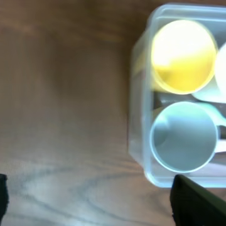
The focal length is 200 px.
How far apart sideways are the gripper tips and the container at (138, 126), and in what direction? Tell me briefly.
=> I'd say 2.3 inches right.
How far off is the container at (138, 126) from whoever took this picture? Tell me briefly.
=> 8.9 inches from the camera.
